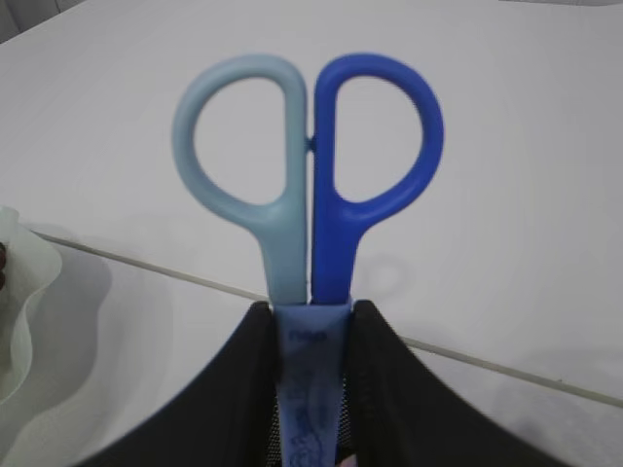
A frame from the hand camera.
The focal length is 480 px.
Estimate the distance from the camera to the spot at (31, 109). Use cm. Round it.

Approximately 53 cm

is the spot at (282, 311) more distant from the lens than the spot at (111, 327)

Nope

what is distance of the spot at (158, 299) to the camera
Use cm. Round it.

Approximately 32 cm

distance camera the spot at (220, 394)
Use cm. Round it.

Approximately 8 cm

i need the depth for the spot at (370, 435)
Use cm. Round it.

Approximately 9 cm

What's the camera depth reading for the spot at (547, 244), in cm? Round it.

Approximately 33 cm

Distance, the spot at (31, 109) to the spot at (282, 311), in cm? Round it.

Approximately 53 cm

